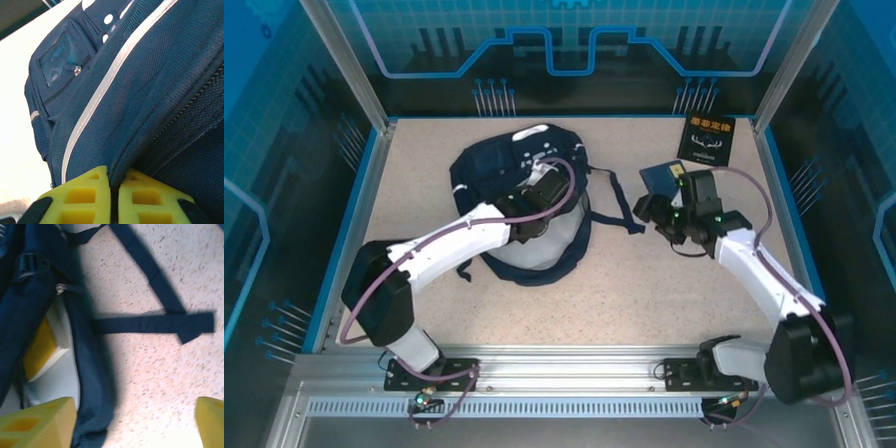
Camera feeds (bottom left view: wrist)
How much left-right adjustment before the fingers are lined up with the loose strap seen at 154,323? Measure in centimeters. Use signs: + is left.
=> -2.7
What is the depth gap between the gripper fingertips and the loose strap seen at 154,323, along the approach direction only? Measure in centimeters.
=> 15.5
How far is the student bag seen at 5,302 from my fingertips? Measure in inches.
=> 8.2
